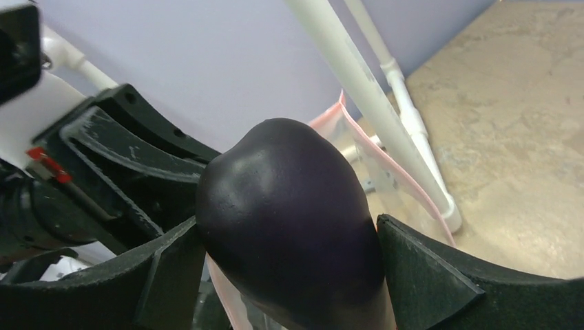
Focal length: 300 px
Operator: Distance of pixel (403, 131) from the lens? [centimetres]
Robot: around 27.3 cm
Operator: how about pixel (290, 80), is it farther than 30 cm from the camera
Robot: yes
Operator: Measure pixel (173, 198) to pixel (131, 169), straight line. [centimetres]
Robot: around 3.0 cm
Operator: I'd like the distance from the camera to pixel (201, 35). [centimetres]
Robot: around 49.2 cm
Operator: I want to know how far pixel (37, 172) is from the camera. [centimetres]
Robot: around 13.4 cm
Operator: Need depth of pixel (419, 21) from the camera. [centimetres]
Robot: around 61.0 cm
